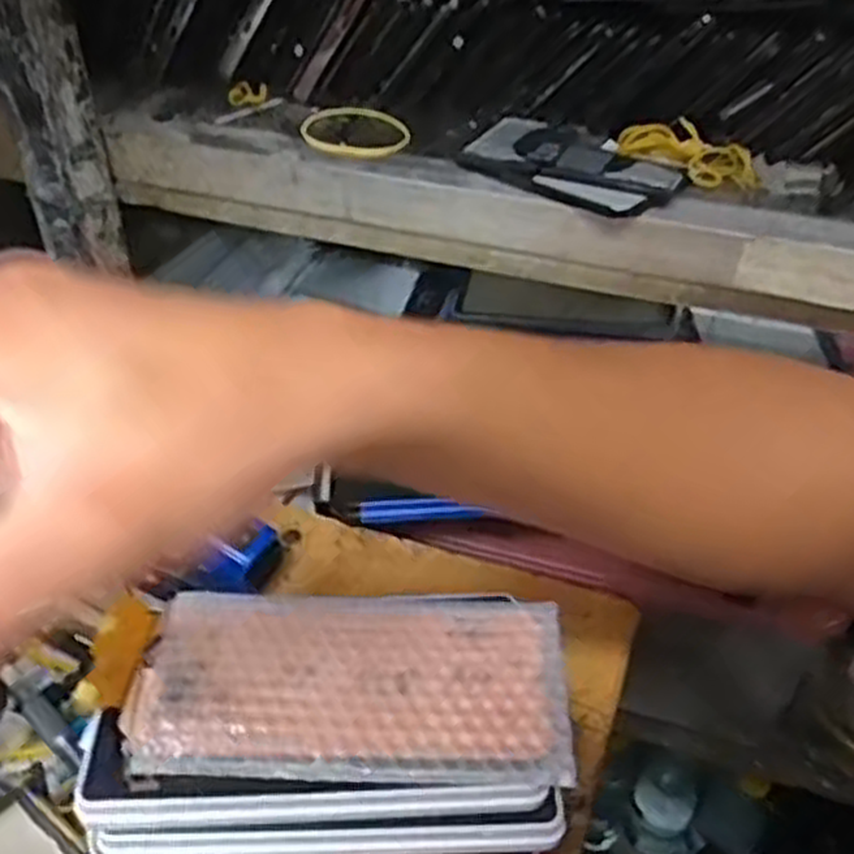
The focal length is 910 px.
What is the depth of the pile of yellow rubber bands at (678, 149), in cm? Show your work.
Edges: (623, 129), (760, 186)
Actual size ≈ 6.5 cm
Size in pixels = sqrt((760 - 623)^2 + (186 - 129)^2) = 148 px
Distance = focal length * actual size / size in pixels = 910 * 6.5 / 148 = 40.0 cm
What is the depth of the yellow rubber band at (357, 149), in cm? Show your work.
Edges: (299, 126), (411, 138)
Actual size ≈ 5.4 cm
Size in pixels = sqrt((411 - 299)^2 + (138 - 126)^2) = 113 px
Distance = focal length * actual size / size in pixels = 910 * 5.4 / 113 = 43.5 cm
